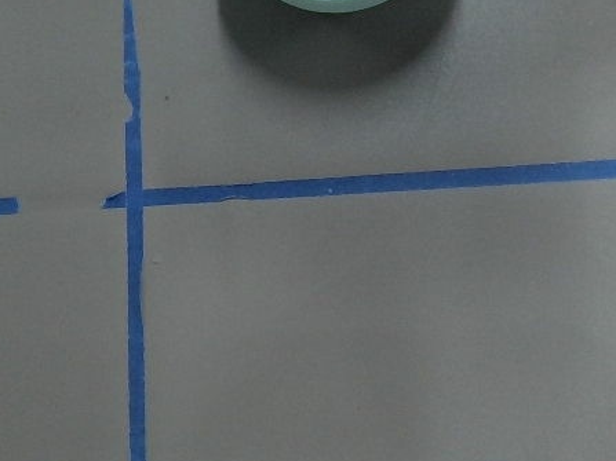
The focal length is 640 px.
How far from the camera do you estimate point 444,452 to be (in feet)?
1.09

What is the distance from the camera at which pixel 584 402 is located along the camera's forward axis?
0.33 m

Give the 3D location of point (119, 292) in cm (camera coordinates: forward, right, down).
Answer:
(36.6, -10.9, 3.6)

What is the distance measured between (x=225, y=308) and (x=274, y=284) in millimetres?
32

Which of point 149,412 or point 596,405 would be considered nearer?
point 596,405

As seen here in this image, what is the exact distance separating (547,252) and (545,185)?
3.6 cm

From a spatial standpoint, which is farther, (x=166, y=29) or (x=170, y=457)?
(x=166, y=29)

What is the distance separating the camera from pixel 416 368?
34.0 centimetres

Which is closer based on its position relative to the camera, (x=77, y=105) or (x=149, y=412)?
(x=149, y=412)

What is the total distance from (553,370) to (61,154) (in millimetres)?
302

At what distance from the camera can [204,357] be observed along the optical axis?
356mm

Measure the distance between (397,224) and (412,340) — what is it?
0.208 feet

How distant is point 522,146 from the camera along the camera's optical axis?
343 millimetres

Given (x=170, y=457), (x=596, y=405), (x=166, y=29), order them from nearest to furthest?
1. (x=596, y=405)
2. (x=170, y=457)
3. (x=166, y=29)

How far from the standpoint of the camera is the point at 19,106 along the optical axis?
38.6cm

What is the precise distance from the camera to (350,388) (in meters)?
0.34

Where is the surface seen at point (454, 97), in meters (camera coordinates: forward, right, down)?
(0.351, 0.080, -0.073)

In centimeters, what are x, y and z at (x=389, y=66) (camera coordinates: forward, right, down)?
(35.7, 4.5, -9.1)

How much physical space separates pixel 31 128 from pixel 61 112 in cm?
2.1

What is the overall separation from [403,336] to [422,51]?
157 millimetres

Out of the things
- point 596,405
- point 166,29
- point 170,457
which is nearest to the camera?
point 596,405

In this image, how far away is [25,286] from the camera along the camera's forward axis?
374 millimetres

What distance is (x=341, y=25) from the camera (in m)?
0.36
